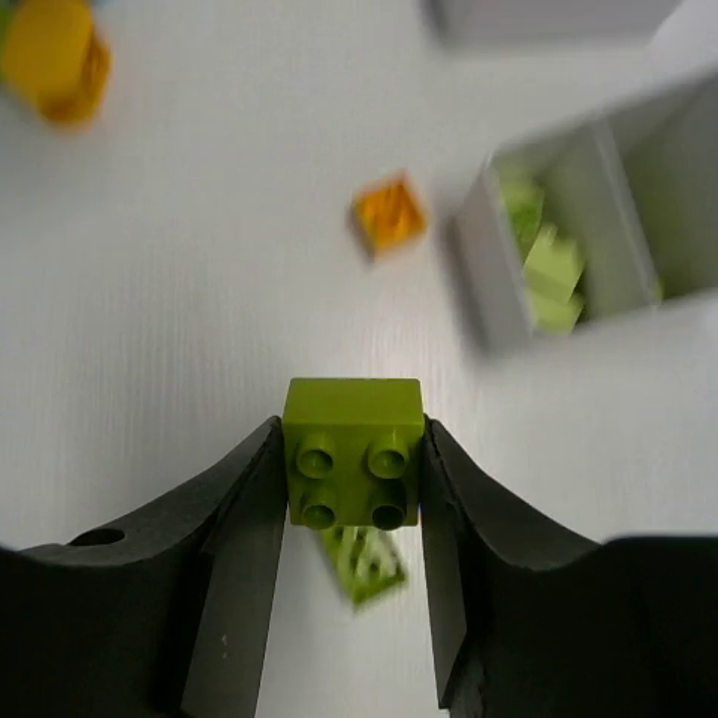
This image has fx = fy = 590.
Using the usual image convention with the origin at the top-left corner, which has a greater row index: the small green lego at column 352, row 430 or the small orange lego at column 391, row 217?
the small green lego
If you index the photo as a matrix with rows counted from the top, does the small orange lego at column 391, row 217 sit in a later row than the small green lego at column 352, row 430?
no
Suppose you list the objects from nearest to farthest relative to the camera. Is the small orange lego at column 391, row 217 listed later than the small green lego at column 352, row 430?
yes
